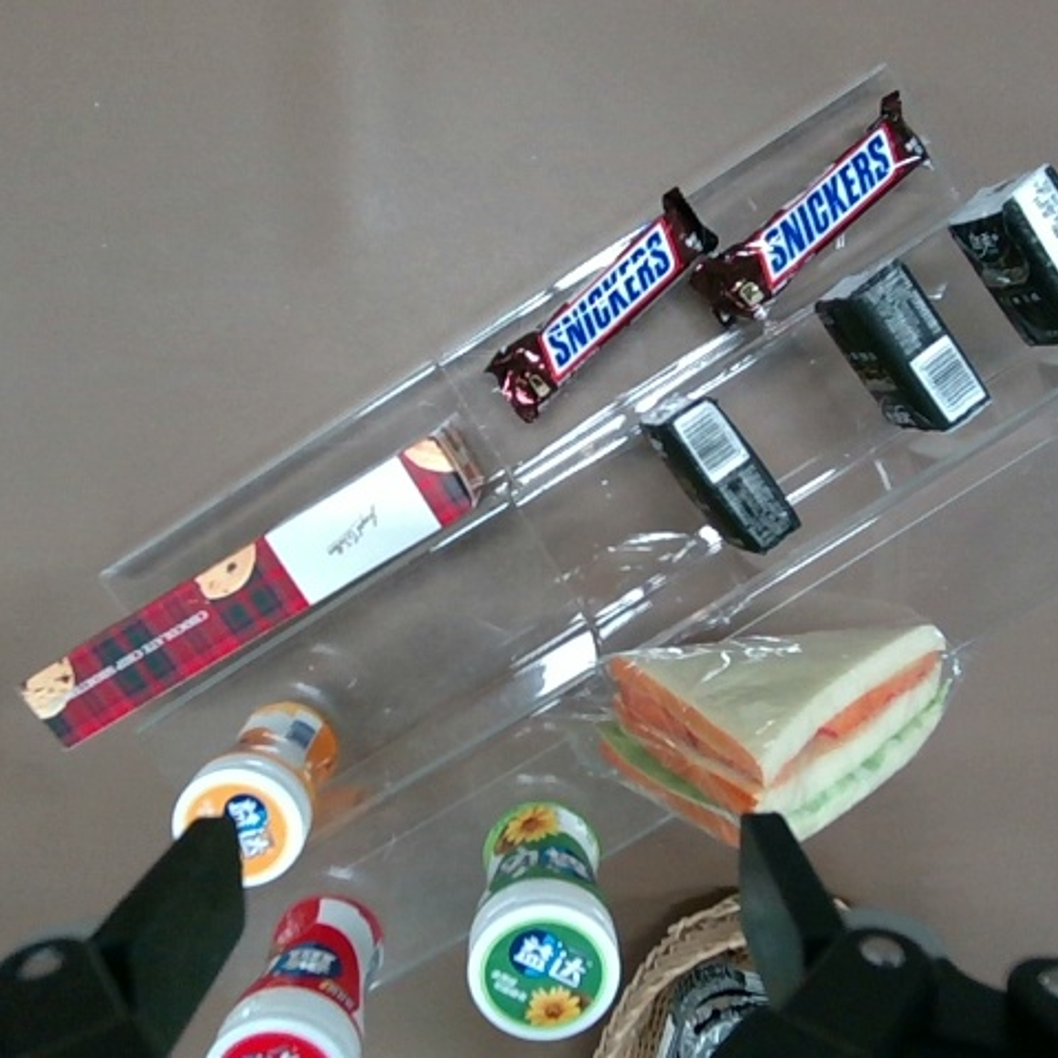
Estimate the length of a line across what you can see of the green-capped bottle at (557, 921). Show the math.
Real size ≈ 5.2 cm
Opposite edges: (472, 921), (613, 921)
Apparent size = 613 − 472 = 141 px
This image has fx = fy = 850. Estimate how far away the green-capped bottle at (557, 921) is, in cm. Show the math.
Depth = focal length × real size ÷ apparent size = 850 × 5.2 ÷ 141 = 31.3 cm
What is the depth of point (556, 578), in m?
0.514
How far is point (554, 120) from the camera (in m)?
0.477
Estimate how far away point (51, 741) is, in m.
0.528
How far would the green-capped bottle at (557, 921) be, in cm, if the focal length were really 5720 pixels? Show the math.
Depth = focal length × real size ÷ apparent size = 5720 × 5.2 ÷ 141 = 211.0 cm
